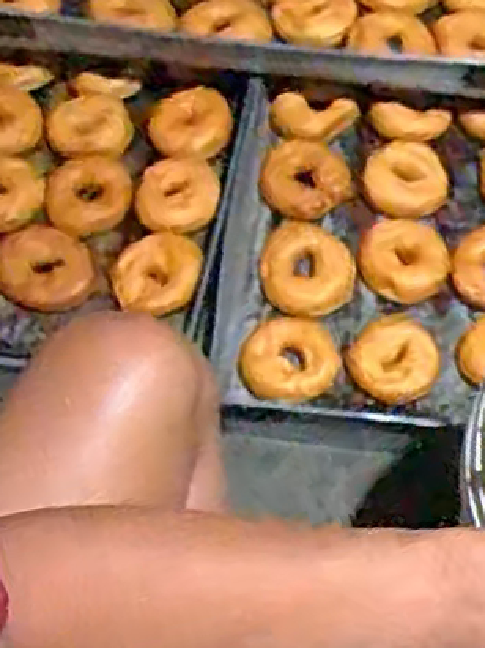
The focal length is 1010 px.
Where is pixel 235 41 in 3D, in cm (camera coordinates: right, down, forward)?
(-0.6, -31.9, 120.6)

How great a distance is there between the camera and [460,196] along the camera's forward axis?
1194mm

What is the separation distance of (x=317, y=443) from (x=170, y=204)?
0.34 metres

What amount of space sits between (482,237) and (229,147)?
31.5 cm

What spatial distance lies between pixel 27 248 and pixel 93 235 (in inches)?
2.95

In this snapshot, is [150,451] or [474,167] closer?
[150,451]

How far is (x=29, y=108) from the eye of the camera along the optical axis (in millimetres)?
1306

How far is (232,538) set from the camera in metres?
0.42

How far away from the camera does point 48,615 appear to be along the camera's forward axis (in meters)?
0.44

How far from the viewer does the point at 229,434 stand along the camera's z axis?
39.93 inches

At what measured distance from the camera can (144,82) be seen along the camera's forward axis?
125.9 centimetres

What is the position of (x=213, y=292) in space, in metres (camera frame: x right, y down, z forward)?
(-0.030, -0.032, 1.084)

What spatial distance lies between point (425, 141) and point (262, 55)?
21.5 centimetres

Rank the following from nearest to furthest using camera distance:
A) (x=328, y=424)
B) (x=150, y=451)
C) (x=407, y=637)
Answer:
(x=407, y=637) < (x=150, y=451) < (x=328, y=424)

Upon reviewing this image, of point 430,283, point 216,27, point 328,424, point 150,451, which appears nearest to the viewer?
point 150,451

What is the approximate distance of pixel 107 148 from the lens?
1225 millimetres

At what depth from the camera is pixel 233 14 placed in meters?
1.25

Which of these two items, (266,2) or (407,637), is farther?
(266,2)

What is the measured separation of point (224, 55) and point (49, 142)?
226 mm

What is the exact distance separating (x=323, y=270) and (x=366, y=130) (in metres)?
0.21

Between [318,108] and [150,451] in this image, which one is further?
[318,108]

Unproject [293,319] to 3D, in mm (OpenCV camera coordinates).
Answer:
(55, -4, 1087)

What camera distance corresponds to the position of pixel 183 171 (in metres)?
1.21
